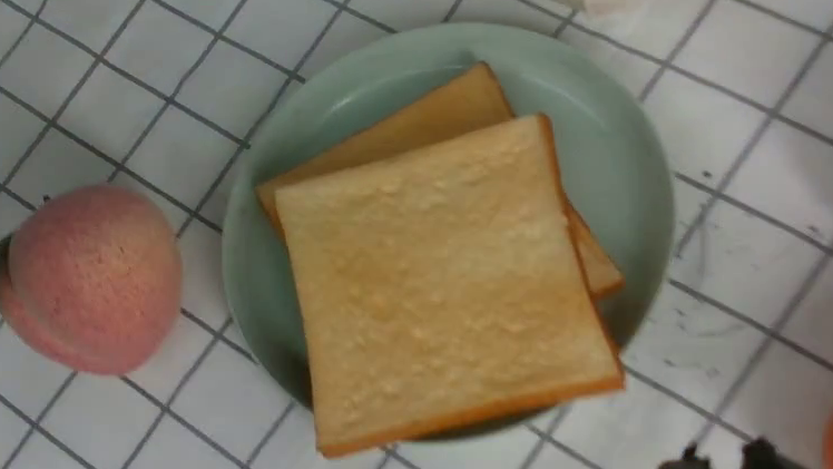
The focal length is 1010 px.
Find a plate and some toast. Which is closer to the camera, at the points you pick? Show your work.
Plate: pixel (386, 74), depth ≈ 45.1 cm
Toast: pixel (456, 335), depth ≈ 38.4 cm
Comparison: 38.4 < 45.1
Answer: toast
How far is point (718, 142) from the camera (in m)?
0.410
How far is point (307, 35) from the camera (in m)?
0.482
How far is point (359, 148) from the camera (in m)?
0.439
